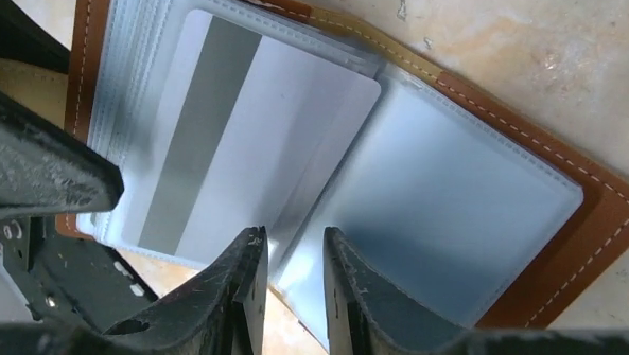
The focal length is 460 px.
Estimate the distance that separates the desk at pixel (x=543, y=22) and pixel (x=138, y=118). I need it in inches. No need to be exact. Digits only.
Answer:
4
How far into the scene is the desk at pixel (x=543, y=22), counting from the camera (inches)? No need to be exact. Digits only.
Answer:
4
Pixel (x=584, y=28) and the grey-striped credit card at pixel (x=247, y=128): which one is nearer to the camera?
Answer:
pixel (x=584, y=28)
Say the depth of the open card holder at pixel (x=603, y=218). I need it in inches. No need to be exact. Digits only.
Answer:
4
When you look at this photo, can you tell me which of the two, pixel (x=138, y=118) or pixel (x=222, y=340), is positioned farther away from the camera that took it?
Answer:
pixel (x=138, y=118)
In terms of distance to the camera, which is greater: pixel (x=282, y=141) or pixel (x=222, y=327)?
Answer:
pixel (x=282, y=141)
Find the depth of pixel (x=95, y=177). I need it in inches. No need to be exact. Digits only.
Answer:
5
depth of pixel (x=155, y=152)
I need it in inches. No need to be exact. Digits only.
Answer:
5
